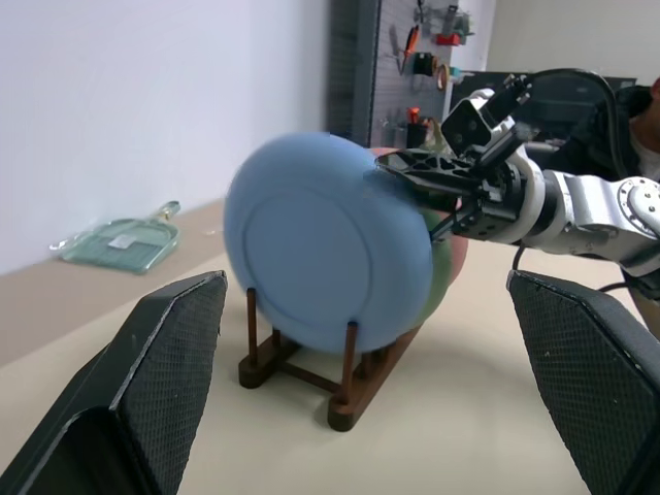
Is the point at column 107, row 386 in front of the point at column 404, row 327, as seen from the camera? yes
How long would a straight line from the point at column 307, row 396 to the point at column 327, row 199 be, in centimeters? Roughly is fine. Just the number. 19
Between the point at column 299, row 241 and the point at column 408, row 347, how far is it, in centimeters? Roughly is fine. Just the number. 20
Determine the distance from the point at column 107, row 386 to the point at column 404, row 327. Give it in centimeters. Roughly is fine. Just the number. 27
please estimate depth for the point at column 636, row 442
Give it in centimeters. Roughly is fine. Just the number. 6
